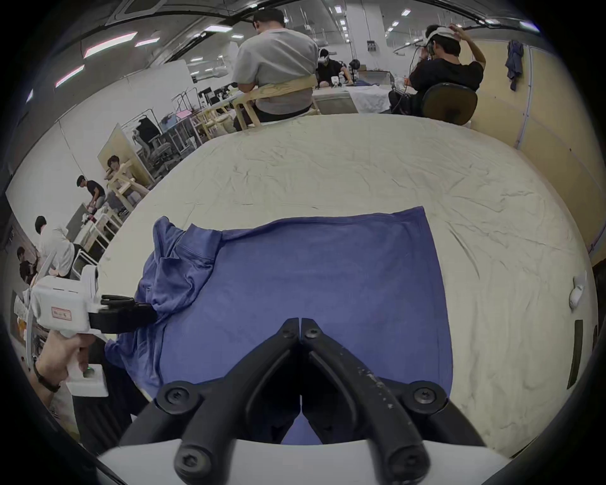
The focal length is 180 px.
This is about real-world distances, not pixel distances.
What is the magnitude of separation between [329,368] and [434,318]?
7.02 inches

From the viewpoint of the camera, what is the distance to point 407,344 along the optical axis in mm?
156

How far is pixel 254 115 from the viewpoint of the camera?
3.032 ft

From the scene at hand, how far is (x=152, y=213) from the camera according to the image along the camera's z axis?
496mm

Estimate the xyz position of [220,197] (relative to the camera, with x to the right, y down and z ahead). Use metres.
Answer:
(-0.214, -0.117, 0.418)

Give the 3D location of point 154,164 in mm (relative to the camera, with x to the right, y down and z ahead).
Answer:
(-3009, -1581, 2559)

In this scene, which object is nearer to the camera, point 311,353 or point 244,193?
point 311,353

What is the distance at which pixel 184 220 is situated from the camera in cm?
39.7

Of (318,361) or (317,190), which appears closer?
(318,361)

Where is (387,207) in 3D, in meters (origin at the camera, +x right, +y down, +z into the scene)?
(0.143, -0.060, 0.282)

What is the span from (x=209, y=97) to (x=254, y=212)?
23.474 feet

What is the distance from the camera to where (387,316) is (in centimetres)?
18.2

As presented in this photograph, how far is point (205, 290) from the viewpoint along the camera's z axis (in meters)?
0.256

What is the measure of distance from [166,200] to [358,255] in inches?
26.21

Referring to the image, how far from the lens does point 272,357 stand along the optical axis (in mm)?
70

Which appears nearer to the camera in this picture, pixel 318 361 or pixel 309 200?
pixel 318 361

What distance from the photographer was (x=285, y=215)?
0.320 m

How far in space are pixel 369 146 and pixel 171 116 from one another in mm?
4820

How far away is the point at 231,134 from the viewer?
35.16 inches

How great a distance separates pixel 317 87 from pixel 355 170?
8.133 ft

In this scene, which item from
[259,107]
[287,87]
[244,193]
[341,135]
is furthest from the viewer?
[259,107]

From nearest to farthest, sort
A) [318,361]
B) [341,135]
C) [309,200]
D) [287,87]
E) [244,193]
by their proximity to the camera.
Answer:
1. [318,361]
2. [309,200]
3. [244,193]
4. [341,135]
5. [287,87]

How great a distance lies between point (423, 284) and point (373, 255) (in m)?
0.078
